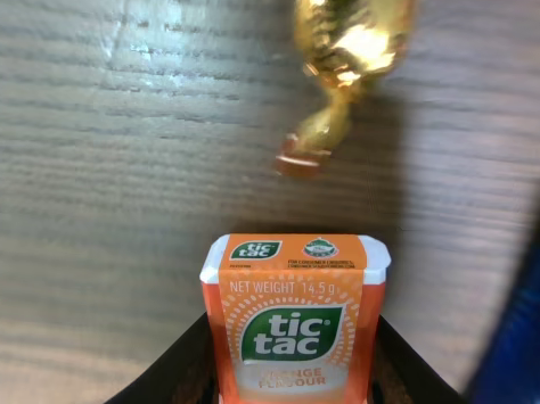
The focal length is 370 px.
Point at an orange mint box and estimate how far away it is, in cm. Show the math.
Pixel: (295, 285)
Endpoints: (209, 319), (377, 319)
Size in the image = 377 - 209 = 168 px
Real size ≈ 3.4 cm
Distance = focal length * real size / size in the image = 370 * 3.4 / 168 = 7.5 cm
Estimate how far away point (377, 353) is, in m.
0.075
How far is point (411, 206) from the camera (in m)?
0.095
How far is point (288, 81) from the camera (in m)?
0.082
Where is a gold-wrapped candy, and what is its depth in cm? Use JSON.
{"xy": [353, 27], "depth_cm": 7.2}
